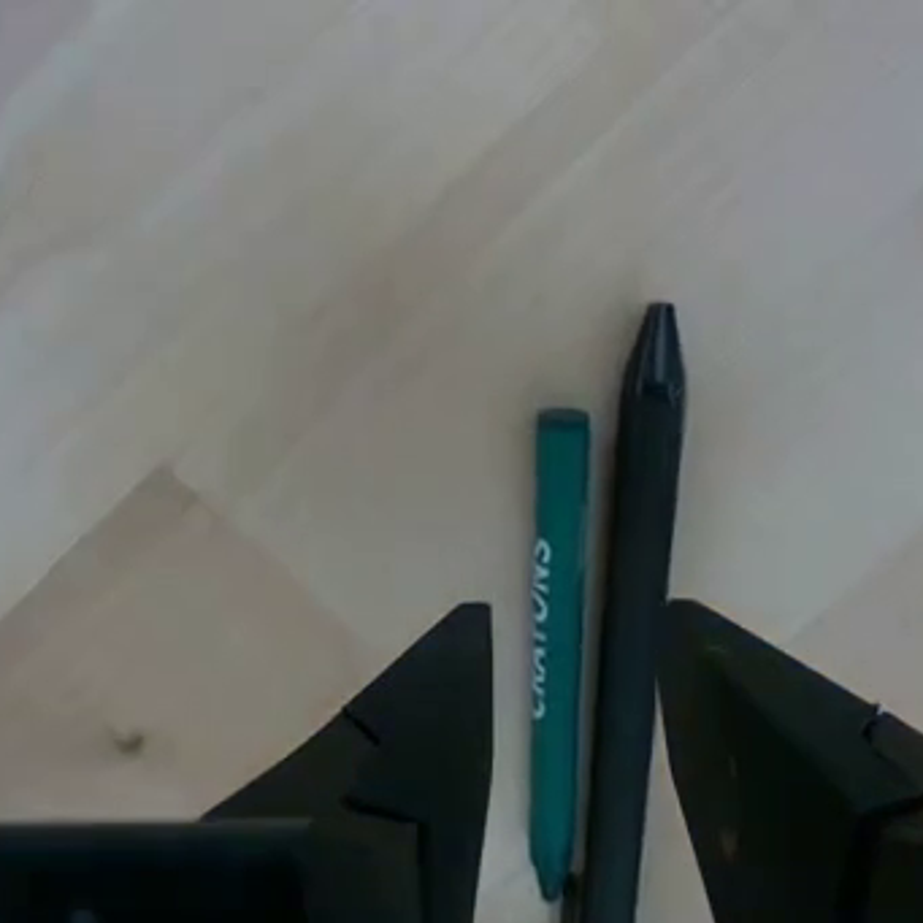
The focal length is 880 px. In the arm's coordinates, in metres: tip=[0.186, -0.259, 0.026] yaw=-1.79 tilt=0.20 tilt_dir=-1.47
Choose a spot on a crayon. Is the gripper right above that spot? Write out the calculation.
Crayon: pixel (548, 637)
Spot straight below the gripper: (515, 560)
Offset right in the image ≈ 0.005 m
Offset up in the image ≈ -0.012 m
Image right, in the arm's axes = (cos(yaw), sin(yaw)) = (cos(-1.79), sin(-1.79)) = (-0.217, -0.976)
Image up, in the arm's axes = (-sin(yaw), cos(yaw)) = (0.976, -0.217)
Move = offset right · image right + offset up · image up = 0.005 · (-0.217, -0.976) + (-0.012) · (0.976, -0.217) = (-0.013, -0.002) m
Goal = tip + move = (0.186, -0.259) + (-0.013, -0.002) = (0.173, -0.261) m
Length of the move = √((-0.013)² + (-0.002)²) = 0.013 m
Lined up (within 0.02 m)? 0.013 < 0.02, so yes
